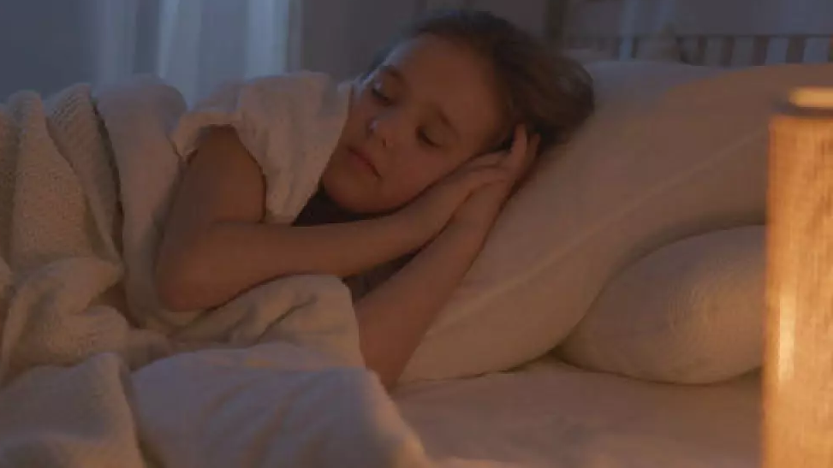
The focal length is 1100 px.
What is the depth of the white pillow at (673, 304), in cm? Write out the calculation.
Edges: (554, 349), (763, 349)
Real size ≈ 18.7 cm
Size in the image = 763 - 554 = 209 px
Depth = focal length × real size / size in the image = 1100 × 18.7 / 209 = 98.4 cm
